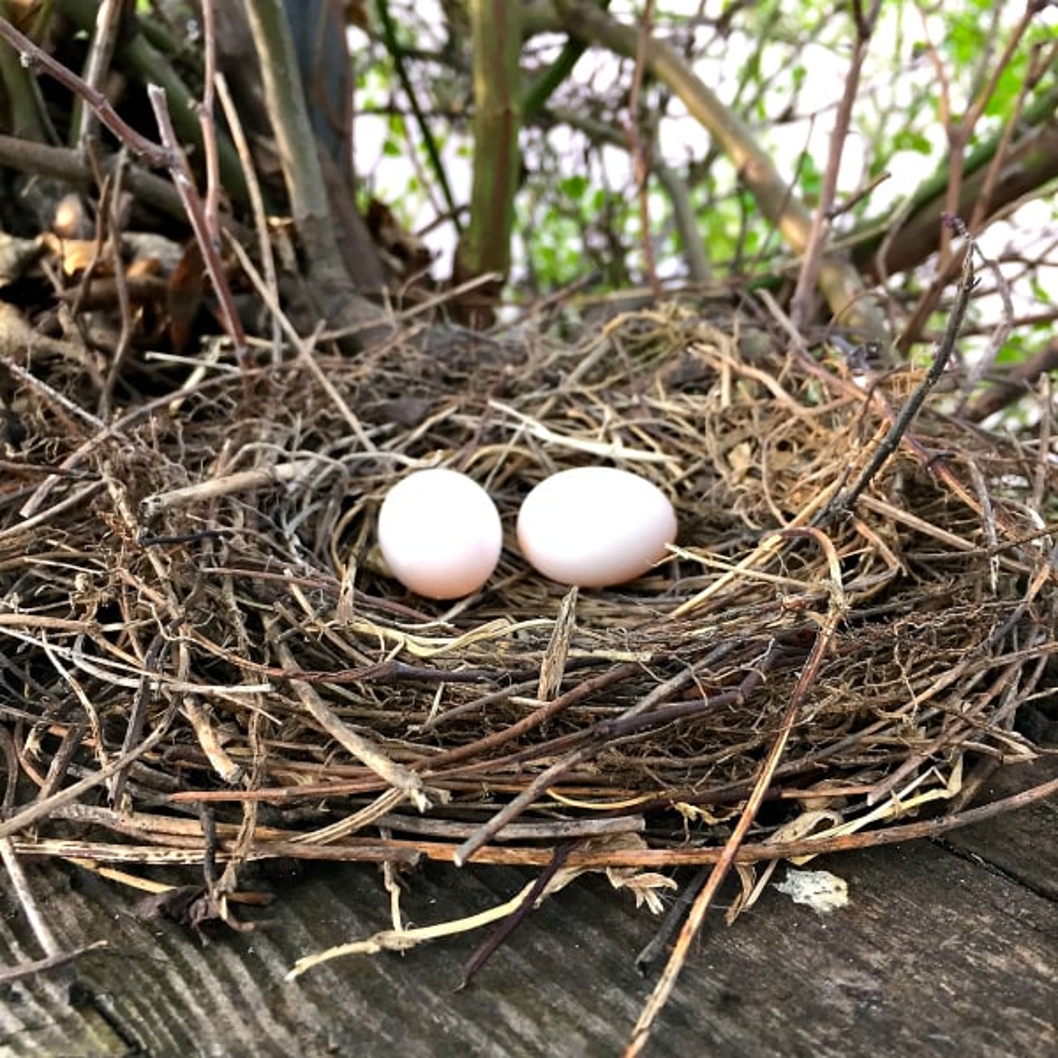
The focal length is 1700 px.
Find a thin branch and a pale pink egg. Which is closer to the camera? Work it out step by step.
Thin branch: pixel (914, 399), depth ~ 27.6 cm
Pale pink egg: pixel (595, 526), depth ~ 33.7 cm
Compare the depths: 27.6 < 33.7
Closer: thin branch
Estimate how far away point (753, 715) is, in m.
0.28
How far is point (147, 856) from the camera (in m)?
0.26
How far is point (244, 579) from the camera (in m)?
0.30
